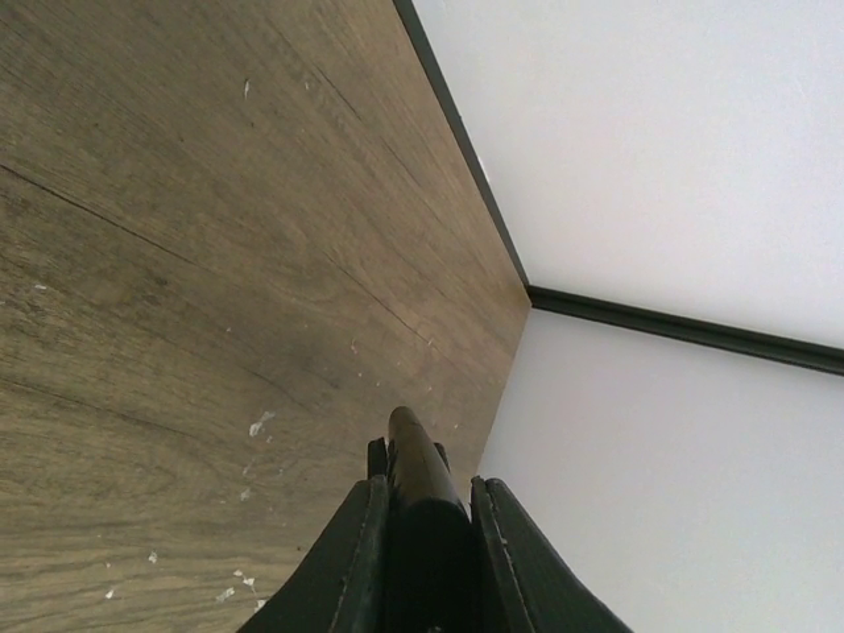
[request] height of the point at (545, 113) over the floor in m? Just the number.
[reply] 0.069
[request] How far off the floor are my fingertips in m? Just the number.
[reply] 0.182
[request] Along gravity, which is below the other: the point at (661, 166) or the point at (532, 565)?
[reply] point at (661, 166)
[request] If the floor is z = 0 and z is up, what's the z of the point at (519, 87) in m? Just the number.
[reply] 0.051
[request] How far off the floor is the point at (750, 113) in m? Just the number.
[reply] 0.228
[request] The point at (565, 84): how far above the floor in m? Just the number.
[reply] 0.092
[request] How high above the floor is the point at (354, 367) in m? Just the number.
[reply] 0.000
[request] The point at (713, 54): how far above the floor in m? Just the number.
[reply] 0.197
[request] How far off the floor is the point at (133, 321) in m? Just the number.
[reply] 0.000
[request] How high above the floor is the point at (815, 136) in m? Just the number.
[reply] 0.275
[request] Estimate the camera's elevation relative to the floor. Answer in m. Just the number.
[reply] 0.214
